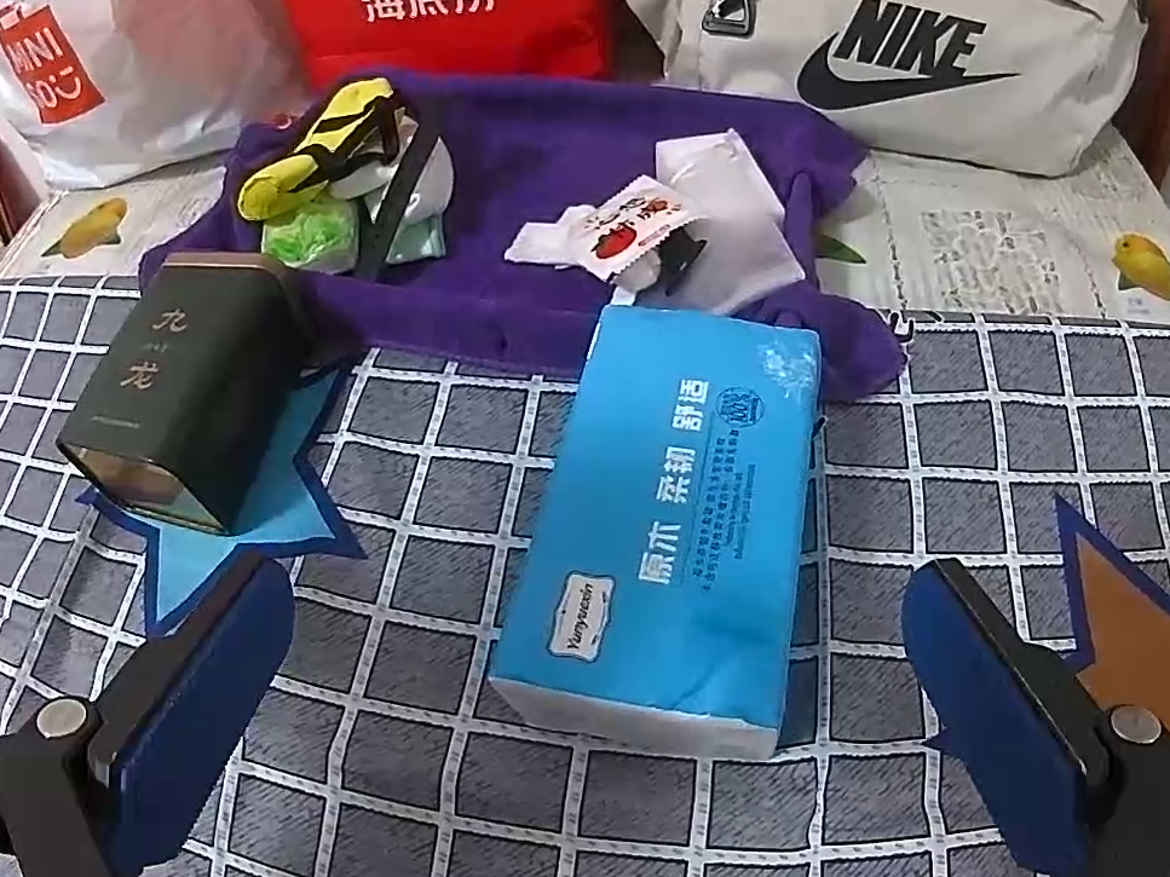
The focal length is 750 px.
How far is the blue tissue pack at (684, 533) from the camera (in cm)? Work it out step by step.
Real span ≈ 8.7 cm
Opposite edges: (536, 516), (805, 548)
Span in pixels = √((805 - 536)² + (548 - 516)²) = 271 px
Depth = focal length × real span / span in pixels = 750 × 8.7 / 271 = 24.1 cm
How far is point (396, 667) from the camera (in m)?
0.26
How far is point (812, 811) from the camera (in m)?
0.21
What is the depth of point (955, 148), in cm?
43.0
